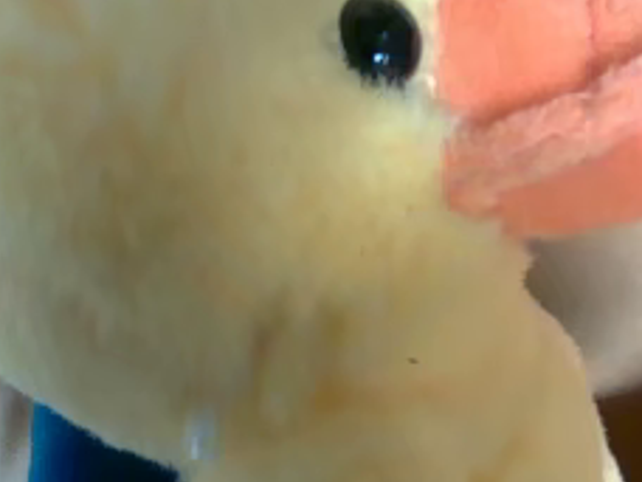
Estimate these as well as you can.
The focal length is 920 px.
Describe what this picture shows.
A close-up of a pale yellow plush duck with a shiny black eye and an orange-pink bill, with bits of blue and dark brown at the lower edges.
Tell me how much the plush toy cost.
The photo doesn't show what the toy cost, so I can't tell.
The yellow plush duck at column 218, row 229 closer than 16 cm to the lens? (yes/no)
Yes.
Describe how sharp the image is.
Soft and somewhat blurry.
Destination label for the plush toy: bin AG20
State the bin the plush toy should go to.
The plush toy should go to bin AG20.
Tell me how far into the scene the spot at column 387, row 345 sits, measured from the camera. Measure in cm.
7.9 cm.
